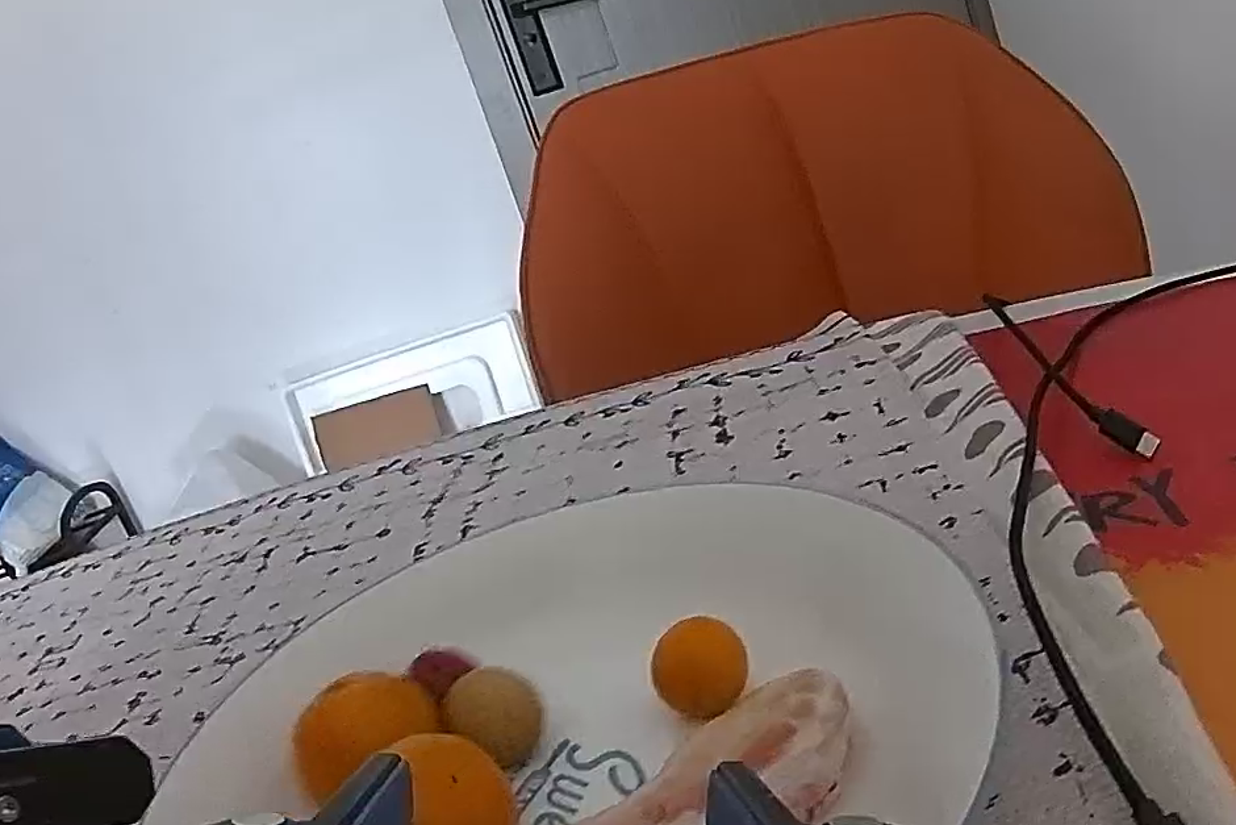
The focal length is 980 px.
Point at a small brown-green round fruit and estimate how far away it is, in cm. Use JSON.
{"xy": [493, 705], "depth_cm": 24.2}
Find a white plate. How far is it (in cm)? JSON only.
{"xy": [566, 598], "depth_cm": 28.8}
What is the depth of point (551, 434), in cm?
47.6
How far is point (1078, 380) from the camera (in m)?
0.358
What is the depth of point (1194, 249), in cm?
99.6
